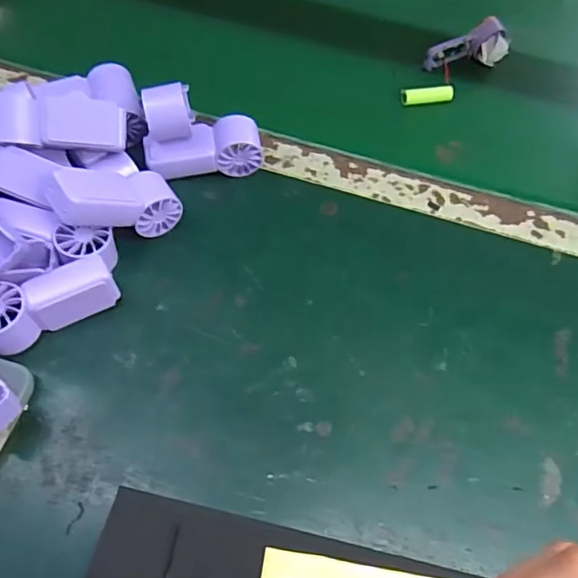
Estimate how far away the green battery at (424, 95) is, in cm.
54.5
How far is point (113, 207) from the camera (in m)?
0.381
